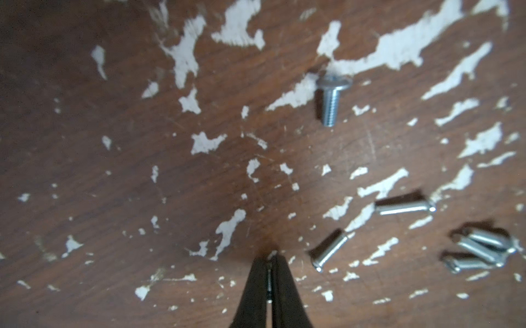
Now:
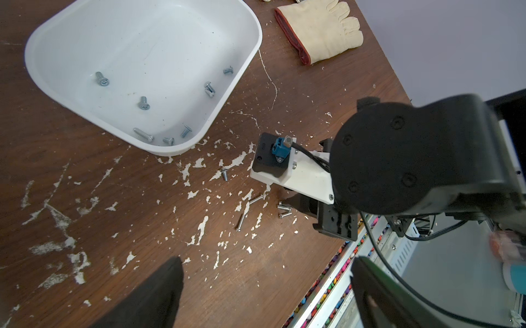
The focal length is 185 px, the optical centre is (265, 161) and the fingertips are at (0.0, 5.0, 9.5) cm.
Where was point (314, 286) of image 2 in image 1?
out of view
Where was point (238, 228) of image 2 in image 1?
[319, 257]
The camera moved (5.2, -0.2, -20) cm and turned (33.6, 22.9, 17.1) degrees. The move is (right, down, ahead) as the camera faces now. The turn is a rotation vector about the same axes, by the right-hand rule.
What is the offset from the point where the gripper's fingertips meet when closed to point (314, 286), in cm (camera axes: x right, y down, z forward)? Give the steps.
Same point in image 1: out of view, so can't triangulate
Depth by eye ≈ 29.7 cm
Right of the camera ≈ 8.0 cm
Down from the camera ≈ 18.8 cm
Offset = (right, down, depth) - fingertips = (8.0, 18.8, 29.7) - (0.0, 5.0, 9.5) = (8.0, 13.8, 20.2) cm
Between the fingers? no
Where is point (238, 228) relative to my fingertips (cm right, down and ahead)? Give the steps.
Same point in image 1: (319, 257)
Lens distortion: small
Corrected for the turn = (319, 257) rotated by (-33.6, -22.9, -17.1) degrees = (316, 434)
Parallax in y = 434 - 228 = 206 px
Pixels from centre = 434 - 161 = 273 px
Depth = (focal length * move down - pixels from centre * move ahead) / parallax = (185 * (-0.2) - 273 * (-20)) / 206 = (-37 - (-5460)) / 206 = 5423 / 206 = 26.3 cm
Right of the camera ≈ -3.9 cm
Down from the camera ≈ 8.9 cm
Offset = (right, down, depth) - fingertips = (-3.9, 8.9, 26.3) - (0.0, 5.0, 9.5) = (-3.9, 3.9, 16.8) cm
Between the fingers? no
